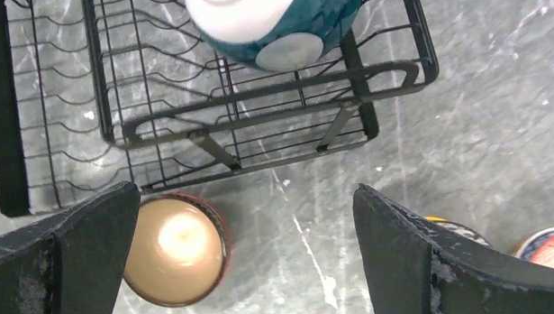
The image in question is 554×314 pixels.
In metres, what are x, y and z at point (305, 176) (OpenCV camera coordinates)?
(0.034, 0.023, 0.471)

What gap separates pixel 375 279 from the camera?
12.3cm

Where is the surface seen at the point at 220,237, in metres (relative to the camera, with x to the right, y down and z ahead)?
(-0.055, 0.077, 0.375)

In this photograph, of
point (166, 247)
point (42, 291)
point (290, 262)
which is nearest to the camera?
point (42, 291)

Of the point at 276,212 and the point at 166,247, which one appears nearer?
the point at 166,247

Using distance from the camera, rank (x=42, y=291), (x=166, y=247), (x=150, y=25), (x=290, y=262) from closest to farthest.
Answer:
(x=42, y=291), (x=166, y=247), (x=290, y=262), (x=150, y=25)

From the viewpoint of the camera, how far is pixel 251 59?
8.85 inches

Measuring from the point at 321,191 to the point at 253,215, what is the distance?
3.35 inches

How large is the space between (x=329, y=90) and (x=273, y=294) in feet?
0.826

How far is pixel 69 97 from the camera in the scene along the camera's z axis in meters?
0.479

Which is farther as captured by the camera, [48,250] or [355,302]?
[355,302]

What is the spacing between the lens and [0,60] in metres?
0.437

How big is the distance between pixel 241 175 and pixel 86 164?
192 millimetres

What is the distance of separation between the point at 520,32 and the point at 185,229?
0.479 m

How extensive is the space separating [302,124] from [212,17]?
27.7 cm

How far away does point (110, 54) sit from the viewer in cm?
48.1

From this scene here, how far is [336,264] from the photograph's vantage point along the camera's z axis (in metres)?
0.457

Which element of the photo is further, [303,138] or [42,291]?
[303,138]

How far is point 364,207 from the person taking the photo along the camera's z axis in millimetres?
134

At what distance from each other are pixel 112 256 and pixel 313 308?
0.370 metres

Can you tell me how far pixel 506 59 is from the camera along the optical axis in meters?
0.493

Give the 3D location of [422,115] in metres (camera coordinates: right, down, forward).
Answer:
(0.177, -0.051, 0.482)

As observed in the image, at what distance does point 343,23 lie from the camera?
228 mm
